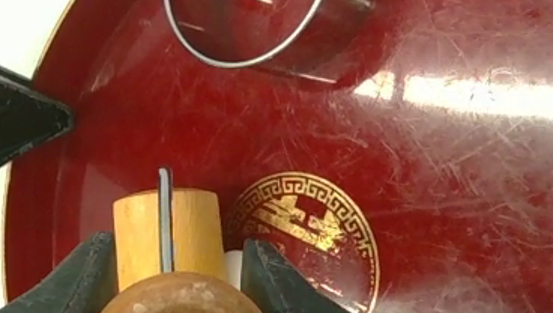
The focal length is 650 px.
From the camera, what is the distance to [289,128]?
256mm

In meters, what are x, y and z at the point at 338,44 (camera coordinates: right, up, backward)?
(0.022, 0.040, -0.242)

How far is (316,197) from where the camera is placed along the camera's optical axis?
0.25 metres

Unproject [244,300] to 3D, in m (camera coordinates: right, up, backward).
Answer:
(-0.005, -0.020, -0.092)

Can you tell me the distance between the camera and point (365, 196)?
0.24m

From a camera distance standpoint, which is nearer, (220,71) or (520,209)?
(520,209)

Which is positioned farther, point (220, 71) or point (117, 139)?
point (117, 139)

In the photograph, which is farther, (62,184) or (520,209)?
(62,184)

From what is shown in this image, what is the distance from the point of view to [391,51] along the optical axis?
9.30 inches

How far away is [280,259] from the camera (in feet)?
0.42

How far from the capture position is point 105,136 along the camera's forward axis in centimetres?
31.0

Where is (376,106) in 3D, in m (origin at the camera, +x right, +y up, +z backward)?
(0.035, 0.018, -0.238)

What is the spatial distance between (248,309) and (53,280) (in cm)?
3.9

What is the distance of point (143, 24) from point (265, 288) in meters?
0.21

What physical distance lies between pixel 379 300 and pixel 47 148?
182 millimetres

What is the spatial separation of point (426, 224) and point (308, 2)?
0.10 m

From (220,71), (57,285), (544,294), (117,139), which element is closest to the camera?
(57,285)

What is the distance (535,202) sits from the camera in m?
0.21

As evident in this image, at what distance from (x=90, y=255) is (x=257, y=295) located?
0.110 ft

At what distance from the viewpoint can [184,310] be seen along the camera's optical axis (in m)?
0.09

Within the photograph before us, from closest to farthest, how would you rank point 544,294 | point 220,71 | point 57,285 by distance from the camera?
1. point 57,285
2. point 544,294
3. point 220,71

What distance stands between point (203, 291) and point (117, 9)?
0.24 m

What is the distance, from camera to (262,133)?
263 mm
